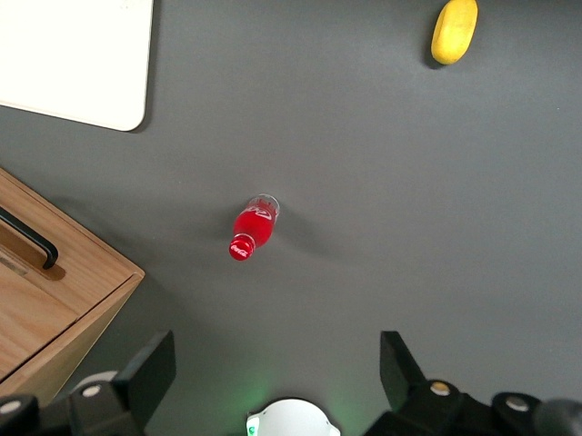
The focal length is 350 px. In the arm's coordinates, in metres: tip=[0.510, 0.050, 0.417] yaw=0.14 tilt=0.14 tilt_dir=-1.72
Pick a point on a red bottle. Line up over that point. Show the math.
Red bottle: pixel (255, 222)
Where the gripper would land: (301, 180)
Offset right in the image ~ -0.056 m
Offset up in the image ~ -0.033 m
Image right, in the arm's axes = (cos(yaw), sin(yaw)) = (cos(0.14), sin(0.14)) = (0.990, 0.140)
Image up, in the arm's axes = (-sin(yaw), cos(yaw)) = (-0.140, 0.990)
Move = offset right * image right + offset up * image up = -0.056 * (0.990, 0.140) + (-0.033) * (-0.140, 0.990) = (-0.051, -0.041) m
Target = tip + move = (0.510, 0.050) + (-0.051, -0.041) = (0.459, 0.009) m
Length of the move = sqrt((-0.051)**2 + (-0.041)**2) = 0.065 m
Lined up before moving (within 0.02 m)? 0.065 >= 0.02, so no
